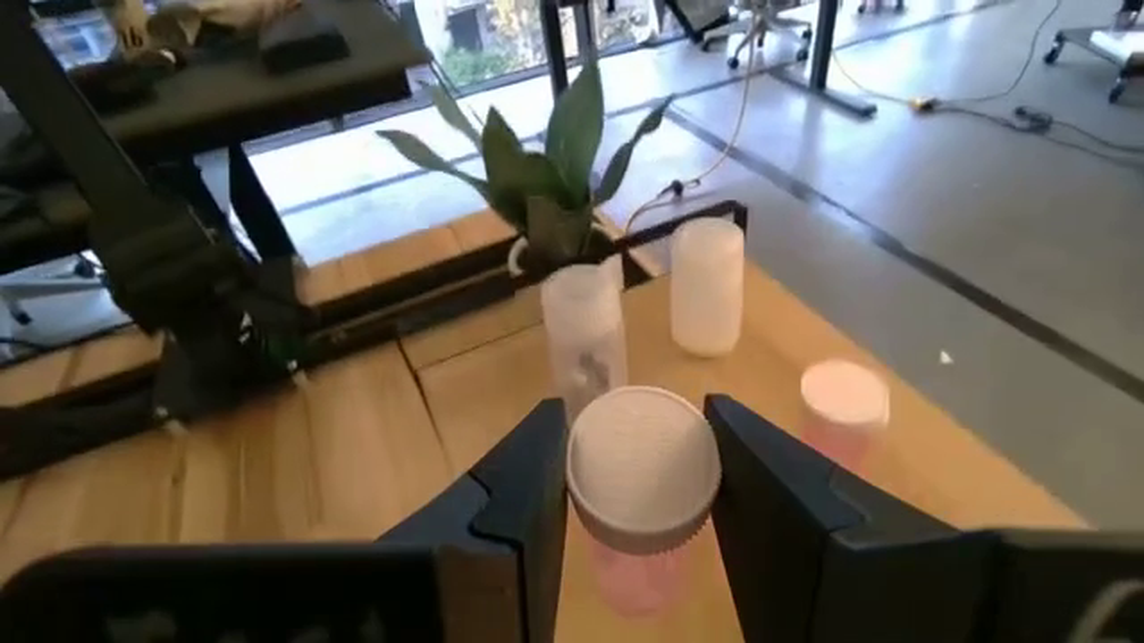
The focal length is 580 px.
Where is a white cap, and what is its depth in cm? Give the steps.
Pixel: (646, 472)
Edge pixels: (643, 386), (643, 552)
Apparent size = 552 - 386 = 166 px
Physical size: about 2.7 cm
Depth = focal length * physical size / apparent size = 580 * 2.7 / 166 = 9.4 cm
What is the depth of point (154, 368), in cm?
54.3
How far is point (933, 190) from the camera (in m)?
2.24
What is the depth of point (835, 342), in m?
0.28
